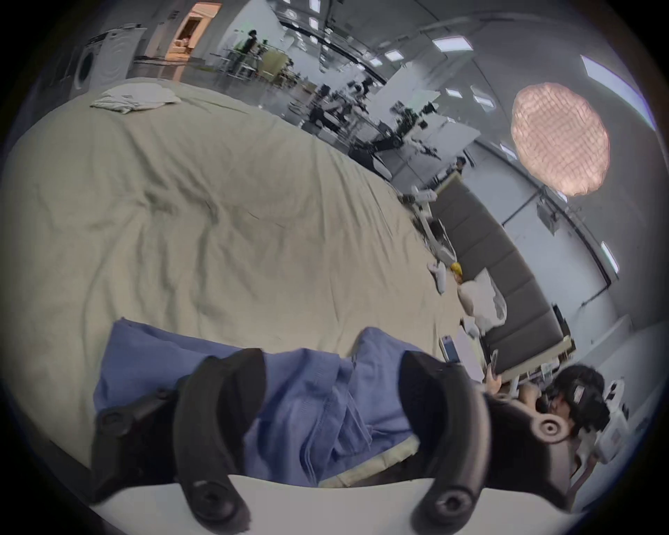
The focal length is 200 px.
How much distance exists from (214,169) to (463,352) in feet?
2.488

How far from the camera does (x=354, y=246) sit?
40.9 cm

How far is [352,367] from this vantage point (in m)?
0.223

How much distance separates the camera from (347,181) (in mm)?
630

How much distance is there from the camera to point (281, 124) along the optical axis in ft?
2.126

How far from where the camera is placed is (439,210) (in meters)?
1.115

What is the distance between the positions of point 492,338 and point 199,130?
1262 millimetres

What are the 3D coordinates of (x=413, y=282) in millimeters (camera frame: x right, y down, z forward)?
(206, 38, 496)

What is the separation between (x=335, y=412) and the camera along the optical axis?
0.171 m

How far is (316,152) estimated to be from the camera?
65.1 centimetres

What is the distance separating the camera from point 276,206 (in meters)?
0.325

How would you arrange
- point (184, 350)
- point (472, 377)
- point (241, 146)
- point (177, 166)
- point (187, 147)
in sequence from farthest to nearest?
1. point (472, 377)
2. point (241, 146)
3. point (187, 147)
4. point (177, 166)
5. point (184, 350)

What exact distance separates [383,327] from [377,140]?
283.8 cm

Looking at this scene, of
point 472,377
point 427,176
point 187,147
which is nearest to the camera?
point 187,147

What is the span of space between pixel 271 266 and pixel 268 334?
9.0cm

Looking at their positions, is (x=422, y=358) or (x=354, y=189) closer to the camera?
(x=422, y=358)

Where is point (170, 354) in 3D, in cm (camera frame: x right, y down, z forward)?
(-14.1, 7.4, 11.9)

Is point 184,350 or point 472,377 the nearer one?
point 184,350

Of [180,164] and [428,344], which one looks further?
[428,344]

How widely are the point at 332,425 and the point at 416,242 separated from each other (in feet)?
2.279

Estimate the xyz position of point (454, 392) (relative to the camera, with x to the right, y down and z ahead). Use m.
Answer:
(0.045, 0.046, 0.055)

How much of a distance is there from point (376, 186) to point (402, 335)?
2.390 feet

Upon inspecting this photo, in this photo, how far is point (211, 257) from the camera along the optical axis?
0.655 ft
